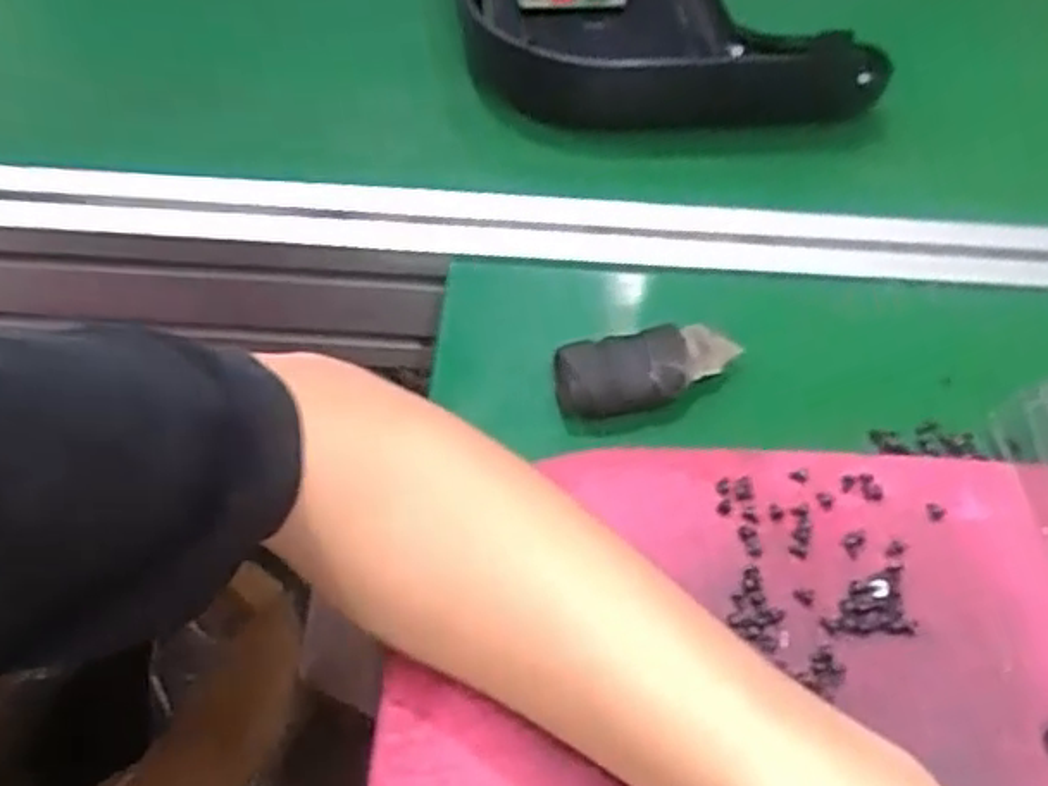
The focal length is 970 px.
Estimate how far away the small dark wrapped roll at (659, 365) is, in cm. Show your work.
Opposite edges: (554, 388), (742, 350)
True size ≈ 7.5 cm
Size in the image = √((742 − 554)² + (388 − 350)²) = 192 px
Distance = focal length × true size ÷ size in the image = 970 × 7.5 ÷ 192 = 37.9 cm
